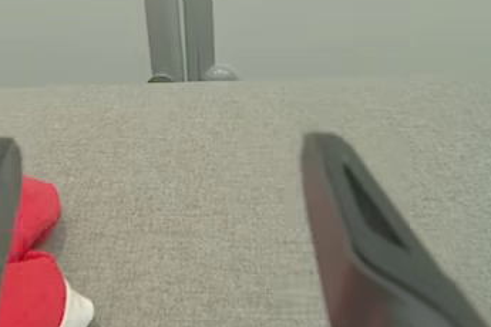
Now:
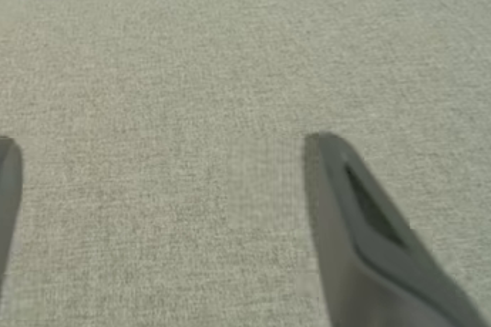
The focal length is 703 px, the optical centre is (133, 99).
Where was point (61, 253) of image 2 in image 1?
out of view
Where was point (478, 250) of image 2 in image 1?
out of view
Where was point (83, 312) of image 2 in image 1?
out of view
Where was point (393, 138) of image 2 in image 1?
out of view
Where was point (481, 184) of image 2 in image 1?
out of view
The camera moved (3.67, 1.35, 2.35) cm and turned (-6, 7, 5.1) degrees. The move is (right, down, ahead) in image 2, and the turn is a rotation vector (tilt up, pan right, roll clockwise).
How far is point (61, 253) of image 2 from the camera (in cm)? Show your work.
In image 1: out of view, so can't triangulate
Estimated depth ~ 24.3 cm
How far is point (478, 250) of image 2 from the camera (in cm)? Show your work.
In image 1: out of view, so can't triangulate
Estimated depth ~ 23.1 cm
